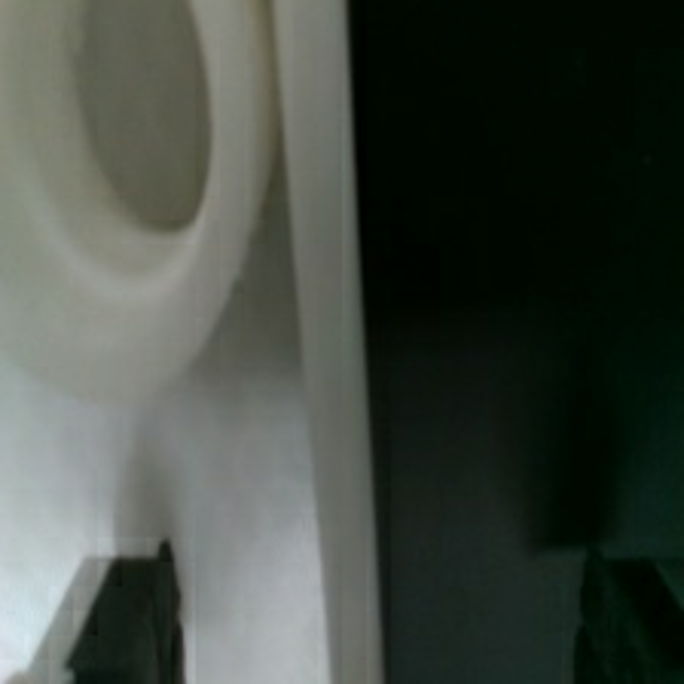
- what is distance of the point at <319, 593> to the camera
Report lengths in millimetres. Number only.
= 91
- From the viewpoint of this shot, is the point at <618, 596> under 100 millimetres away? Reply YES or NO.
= YES
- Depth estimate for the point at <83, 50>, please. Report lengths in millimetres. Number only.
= 71
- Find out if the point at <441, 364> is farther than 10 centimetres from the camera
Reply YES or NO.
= NO
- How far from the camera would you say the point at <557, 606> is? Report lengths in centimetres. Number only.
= 8.6
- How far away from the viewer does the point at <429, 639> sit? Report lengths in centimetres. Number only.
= 9.3
